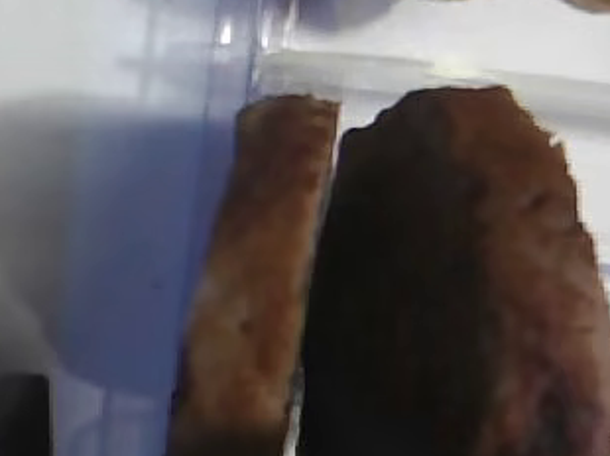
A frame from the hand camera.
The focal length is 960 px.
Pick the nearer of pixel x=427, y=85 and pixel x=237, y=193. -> pixel x=237, y=193
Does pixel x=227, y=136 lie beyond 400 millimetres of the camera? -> No
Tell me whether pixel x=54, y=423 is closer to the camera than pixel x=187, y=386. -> No
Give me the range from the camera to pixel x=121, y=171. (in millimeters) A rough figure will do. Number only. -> 191
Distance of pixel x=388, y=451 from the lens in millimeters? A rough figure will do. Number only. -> 98
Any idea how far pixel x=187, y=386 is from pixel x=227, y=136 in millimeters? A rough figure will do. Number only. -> 95
